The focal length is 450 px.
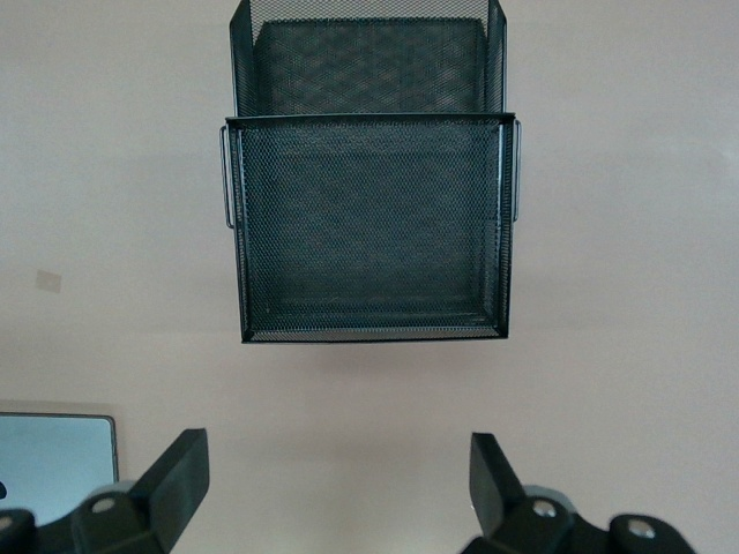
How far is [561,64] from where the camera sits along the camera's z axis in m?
0.516

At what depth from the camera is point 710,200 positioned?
0.545m

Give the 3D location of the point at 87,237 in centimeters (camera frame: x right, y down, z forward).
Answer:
(-35.0, -5.1, 54.4)

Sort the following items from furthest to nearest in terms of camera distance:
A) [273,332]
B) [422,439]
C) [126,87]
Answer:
[422,439], [126,87], [273,332]

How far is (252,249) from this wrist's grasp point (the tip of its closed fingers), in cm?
29.8

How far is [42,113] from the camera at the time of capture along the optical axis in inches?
20.45

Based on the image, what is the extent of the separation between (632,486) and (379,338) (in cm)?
46.3

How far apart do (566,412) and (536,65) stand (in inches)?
17.21

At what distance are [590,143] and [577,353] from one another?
0.263 m

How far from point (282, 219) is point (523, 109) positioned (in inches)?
12.28

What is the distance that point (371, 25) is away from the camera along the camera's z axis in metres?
0.505

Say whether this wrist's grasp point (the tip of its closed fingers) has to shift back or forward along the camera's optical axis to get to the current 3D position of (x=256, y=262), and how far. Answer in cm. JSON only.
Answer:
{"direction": "forward", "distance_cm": 27.2}

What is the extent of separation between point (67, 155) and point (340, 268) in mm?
351

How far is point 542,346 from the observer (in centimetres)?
57.3

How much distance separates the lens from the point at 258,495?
23.81 inches

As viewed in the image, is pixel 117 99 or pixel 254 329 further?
pixel 117 99

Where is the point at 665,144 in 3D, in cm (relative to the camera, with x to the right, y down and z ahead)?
(35.3, -16.2, 53.3)

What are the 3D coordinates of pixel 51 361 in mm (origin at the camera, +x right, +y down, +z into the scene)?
(-414, 107, 571)

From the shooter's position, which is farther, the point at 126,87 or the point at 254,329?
the point at 126,87

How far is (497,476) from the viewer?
0.391ft

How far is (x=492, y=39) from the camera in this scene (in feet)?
1.429

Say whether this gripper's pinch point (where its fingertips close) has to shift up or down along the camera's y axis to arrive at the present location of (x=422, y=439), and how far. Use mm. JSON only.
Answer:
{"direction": "down", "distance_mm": 153}

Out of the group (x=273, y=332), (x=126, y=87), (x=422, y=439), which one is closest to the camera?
(x=273, y=332)

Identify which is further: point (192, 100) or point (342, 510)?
point (342, 510)

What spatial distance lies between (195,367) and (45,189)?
280 millimetres

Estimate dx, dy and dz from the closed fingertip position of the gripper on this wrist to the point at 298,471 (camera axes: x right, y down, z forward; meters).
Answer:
(-0.089, 0.200, 0.435)

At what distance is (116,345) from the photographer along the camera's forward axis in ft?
1.863
